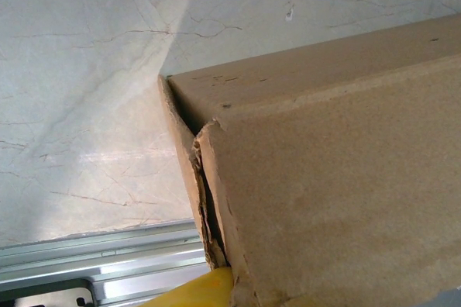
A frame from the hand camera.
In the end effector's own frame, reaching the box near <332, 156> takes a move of 2.2 centimetres right, 4.5 centimetres up and 0.6 centimetres back.
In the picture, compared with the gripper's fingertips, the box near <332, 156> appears higher.
